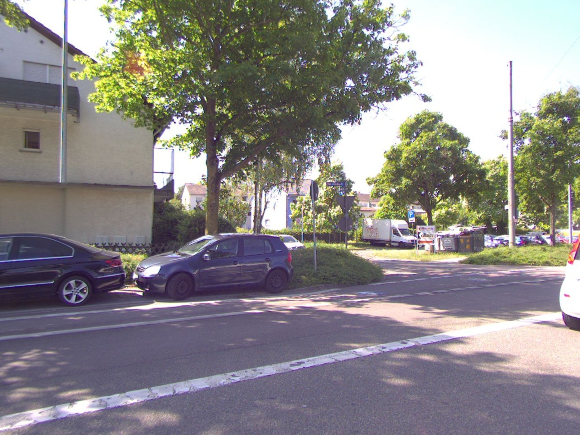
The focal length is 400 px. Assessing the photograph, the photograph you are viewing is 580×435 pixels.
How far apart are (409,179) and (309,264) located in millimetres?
17181

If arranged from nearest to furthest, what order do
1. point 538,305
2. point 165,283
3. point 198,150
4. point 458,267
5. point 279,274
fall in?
point 538,305 → point 165,283 → point 279,274 → point 198,150 → point 458,267

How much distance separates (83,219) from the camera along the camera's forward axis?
16.9 metres

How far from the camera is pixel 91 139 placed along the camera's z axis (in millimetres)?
17038

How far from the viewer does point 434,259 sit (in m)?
21.5

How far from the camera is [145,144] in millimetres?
18019

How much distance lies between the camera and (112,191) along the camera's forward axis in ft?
57.1

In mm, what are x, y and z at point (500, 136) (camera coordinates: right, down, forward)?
(13156, -4902, 26072)

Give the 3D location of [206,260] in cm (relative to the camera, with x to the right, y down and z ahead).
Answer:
(-201, 99, 956)

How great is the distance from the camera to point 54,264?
25.6 feet

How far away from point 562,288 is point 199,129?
1194 centimetres

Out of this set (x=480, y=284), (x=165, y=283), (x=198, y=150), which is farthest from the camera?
(x=198, y=150)

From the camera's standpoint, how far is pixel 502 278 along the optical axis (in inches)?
496

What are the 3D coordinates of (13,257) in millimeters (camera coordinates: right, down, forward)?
(-5379, 759, 7532)

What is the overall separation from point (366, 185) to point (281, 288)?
2030cm

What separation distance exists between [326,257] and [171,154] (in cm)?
1010

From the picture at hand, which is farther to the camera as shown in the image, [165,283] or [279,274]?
[279,274]

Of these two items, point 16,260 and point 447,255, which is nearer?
point 16,260

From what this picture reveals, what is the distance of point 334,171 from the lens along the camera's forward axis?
4590cm

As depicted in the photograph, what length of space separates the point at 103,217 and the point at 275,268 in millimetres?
10355

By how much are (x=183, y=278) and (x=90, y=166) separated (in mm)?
10438

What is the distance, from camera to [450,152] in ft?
86.9

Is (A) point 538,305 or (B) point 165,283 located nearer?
(A) point 538,305
